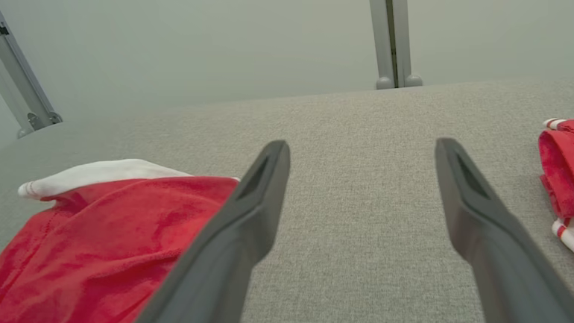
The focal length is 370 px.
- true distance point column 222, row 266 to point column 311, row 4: 0.82 m
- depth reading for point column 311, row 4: 0.80 m
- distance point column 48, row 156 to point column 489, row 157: 0.55 m
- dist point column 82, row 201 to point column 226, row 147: 0.17 m
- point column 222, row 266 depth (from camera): 0.08 m
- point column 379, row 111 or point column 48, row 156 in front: point column 379, row 111
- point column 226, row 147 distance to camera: 0.43 m
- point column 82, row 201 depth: 0.28 m
